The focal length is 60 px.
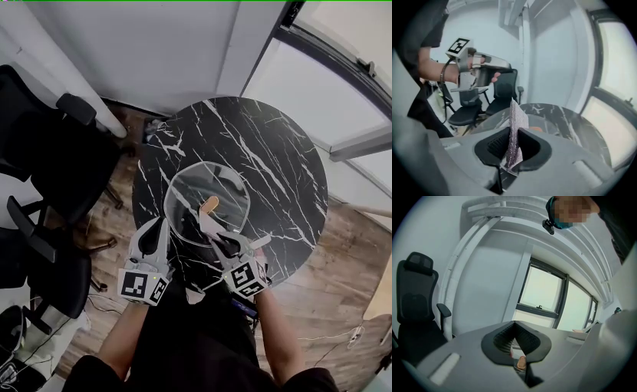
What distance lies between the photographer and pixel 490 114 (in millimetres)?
781

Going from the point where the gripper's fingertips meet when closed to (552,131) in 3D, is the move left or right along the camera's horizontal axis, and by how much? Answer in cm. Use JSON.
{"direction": "right", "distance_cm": 20.1}

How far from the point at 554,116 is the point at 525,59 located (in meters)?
0.74

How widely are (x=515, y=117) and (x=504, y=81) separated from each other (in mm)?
1067

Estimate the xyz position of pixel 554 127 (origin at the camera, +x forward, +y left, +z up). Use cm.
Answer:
(26.0, -21.6, -16.2)

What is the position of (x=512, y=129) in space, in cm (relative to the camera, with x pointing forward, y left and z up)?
(10.0, 0.6, -5.8)

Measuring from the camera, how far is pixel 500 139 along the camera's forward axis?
0.07 m

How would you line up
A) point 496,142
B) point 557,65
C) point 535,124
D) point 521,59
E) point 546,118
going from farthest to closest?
1. point 521,59
2. point 557,65
3. point 546,118
4. point 535,124
5. point 496,142

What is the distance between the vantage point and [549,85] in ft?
2.07

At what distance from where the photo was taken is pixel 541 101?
0.84 metres

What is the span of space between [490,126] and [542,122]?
29.3cm

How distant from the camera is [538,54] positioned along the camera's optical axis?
0.71 meters

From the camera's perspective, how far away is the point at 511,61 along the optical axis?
42.14 inches

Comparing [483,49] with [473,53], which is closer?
[473,53]

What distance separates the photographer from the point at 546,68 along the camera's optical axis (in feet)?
2.10

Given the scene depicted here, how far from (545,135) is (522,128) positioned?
41 millimetres

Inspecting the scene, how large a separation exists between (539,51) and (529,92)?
0.70 meters

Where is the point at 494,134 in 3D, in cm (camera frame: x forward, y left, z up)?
(6.9, 2.8, -5.0)

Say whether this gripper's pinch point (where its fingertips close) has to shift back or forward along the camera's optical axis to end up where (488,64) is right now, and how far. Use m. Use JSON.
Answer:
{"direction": "forward", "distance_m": 0.032}

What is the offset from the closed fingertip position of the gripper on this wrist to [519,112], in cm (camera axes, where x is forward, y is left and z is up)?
(1.7, -1.7, 2.2)

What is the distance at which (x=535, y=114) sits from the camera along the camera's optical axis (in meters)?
0.37

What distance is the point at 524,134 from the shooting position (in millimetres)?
82

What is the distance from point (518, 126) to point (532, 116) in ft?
0.92

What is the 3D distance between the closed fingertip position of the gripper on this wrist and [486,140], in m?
0.06

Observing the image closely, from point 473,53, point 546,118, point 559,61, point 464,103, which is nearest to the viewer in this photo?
point 473,53

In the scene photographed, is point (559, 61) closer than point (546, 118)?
No

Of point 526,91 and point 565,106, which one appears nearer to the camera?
point 565,106
